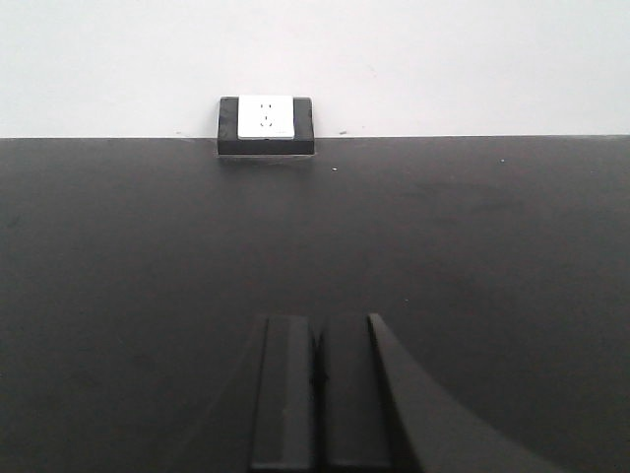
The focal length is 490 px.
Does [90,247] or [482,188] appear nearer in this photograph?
[90,247]

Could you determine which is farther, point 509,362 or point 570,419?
point 509,362

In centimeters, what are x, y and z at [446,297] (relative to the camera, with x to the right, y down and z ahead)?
(11.3, 6.5, 42.1)

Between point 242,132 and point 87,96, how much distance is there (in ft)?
0.84

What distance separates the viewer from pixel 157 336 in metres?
0.37

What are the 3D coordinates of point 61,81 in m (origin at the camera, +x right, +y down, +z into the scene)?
(-0.388, -0.215, 0.749)

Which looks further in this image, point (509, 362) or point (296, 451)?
point (509, 362)

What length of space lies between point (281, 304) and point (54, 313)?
17.8cm

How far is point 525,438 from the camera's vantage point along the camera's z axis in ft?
0.97

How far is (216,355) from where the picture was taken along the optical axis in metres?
0.35

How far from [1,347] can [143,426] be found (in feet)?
0.45

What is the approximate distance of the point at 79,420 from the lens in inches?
11.71

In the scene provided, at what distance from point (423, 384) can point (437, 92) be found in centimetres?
78.3

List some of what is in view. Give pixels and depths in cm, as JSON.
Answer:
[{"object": "white power socket", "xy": [264, 117], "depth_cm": 74.8}, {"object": "matte black tabletop", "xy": [472, 227], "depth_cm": 54.1}, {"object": "black housing", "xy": [227, 127], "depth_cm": 73.9}, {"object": "white wall", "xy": [443, 59], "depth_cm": 78.6}]

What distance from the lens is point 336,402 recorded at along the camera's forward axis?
8.7 centimetres

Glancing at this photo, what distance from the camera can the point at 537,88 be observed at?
2.692 ft

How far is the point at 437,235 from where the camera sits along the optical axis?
52.1 centimetres

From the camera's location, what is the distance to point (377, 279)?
17.46 inches
